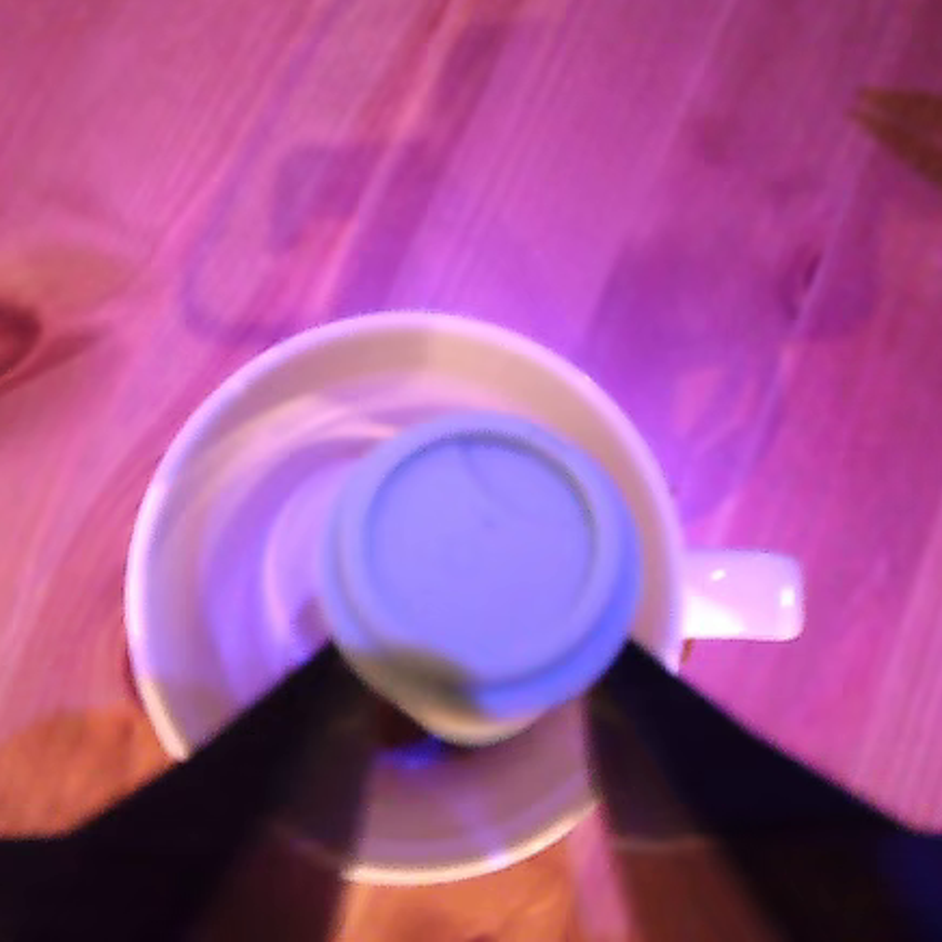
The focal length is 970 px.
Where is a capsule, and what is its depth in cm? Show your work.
Pixel: (476, 564)
Opposite edges: (397, 437), (560, 702)
Apparent size = √((560 - 397)² + (702 - 437)²) = 311 px
Actual size ≈ 3.1 cm
Distance from the camera = focal length · actual size / apparent size = 970 · 3.1 / 311 = 9.7 cm
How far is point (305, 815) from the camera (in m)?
0.092
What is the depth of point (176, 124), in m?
0.238
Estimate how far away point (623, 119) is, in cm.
24.4
